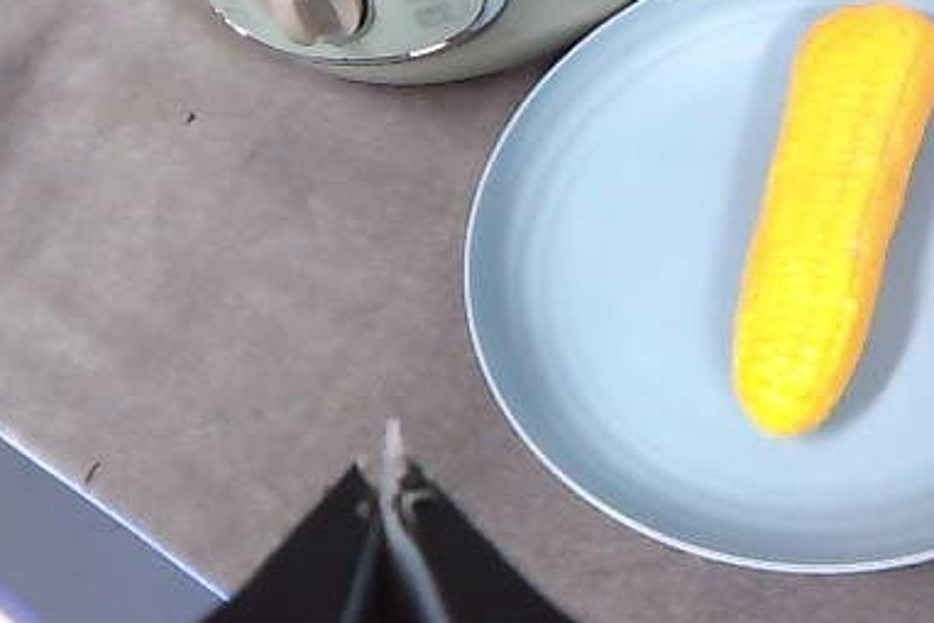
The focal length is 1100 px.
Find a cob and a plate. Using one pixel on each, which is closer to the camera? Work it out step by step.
Cob: pixel (839, 213), depth ≈ 29.9 cm
Plate: pixel (612, 282), depth ≈ 35.8 cm
Compare the depths: 29.9 < 35.8
Closer: cob
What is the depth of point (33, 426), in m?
0.438
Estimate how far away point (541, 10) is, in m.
0.366
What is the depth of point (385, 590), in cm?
11.3
